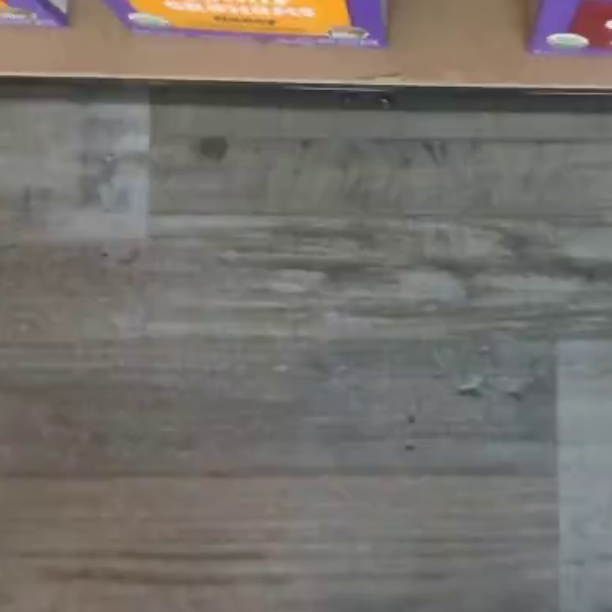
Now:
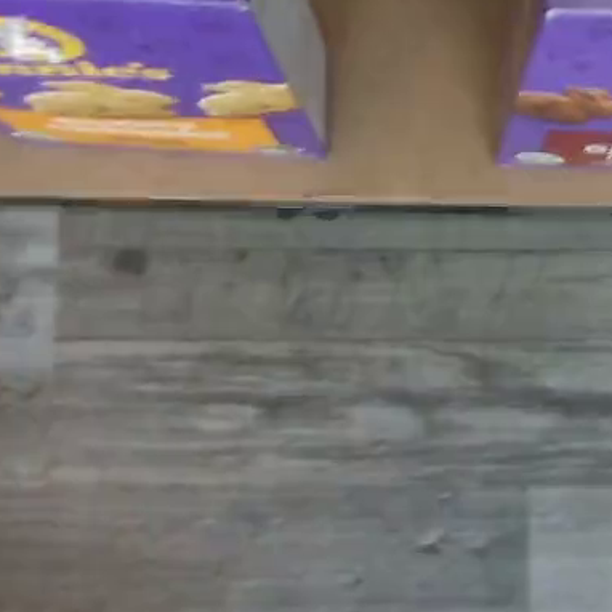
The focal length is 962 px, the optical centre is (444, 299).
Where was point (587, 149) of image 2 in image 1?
[608, 25]
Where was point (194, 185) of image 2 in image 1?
[276, 68]
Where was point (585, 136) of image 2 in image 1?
[608, 9]
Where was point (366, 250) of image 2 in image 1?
[414, 139]
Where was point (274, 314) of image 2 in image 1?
[336, 194]
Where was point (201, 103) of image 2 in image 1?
out of view
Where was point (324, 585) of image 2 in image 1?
[380, 423]
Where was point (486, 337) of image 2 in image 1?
[518, 213]
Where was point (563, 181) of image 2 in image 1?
[586, 67]
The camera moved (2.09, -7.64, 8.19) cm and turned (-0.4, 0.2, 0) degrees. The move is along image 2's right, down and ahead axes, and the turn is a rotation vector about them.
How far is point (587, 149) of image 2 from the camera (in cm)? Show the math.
In image 1: (608, 25)
Lens distortion: small
With the camera's turn undone = (608, 25) rotated by (0.4, -0.2, 0) degrees = (605, 18)
Disparity in y = 18 - 149 = -131 px
Pixels from centre = 18 - 299 = -281 px
Depth = (focal length * move down - pixels from centre * move ahead) / disparity = (962 * (-7.64) - (-281) * 8.19) / (-131) = (-7349.68 - (-2301.39)) / (-131) = -5048.29 / (-131) = 38.5 cm
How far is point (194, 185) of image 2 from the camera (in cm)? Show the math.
In image 1: (276, 68)
Lens distortion: small
With the camera's turn undone = (276, 68) rotated by (0.4, -0.2, 0) degrees = (272, 61)
Disparity in y = 61 - 185 = -124 px
Pixels from centre = 61 - 299 = -238 px
Depth = (focal length * move down - pixels from centre * move ahead) / disparity = (962 * (-7.64) - (-238) * 8.19) / (-124) = (-7349.68 - (-1949.22)) / (-124) = -5400.46 / (-124) = 43.6 cm
